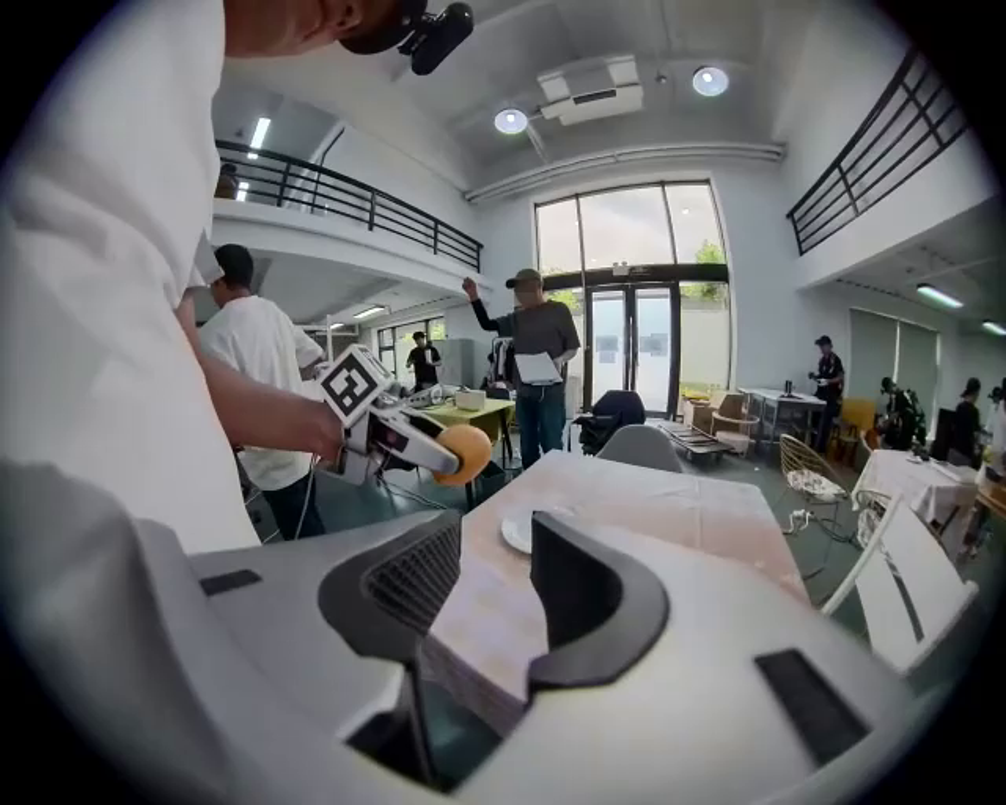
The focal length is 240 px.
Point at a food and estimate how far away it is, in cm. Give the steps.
Location: (464, 455)
Edges: (461, 484), (464, 423)
Apparent size = √((464 − 461)² + (484 − 423)²) = 61 px
Actual size ≈ 7.3 cm
Distance from the camera = focal length × actual size / apparent size = 240 × 7.3 / 61 = 28.7 cm
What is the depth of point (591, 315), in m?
4.28
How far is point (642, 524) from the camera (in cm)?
43.7
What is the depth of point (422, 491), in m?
1.97
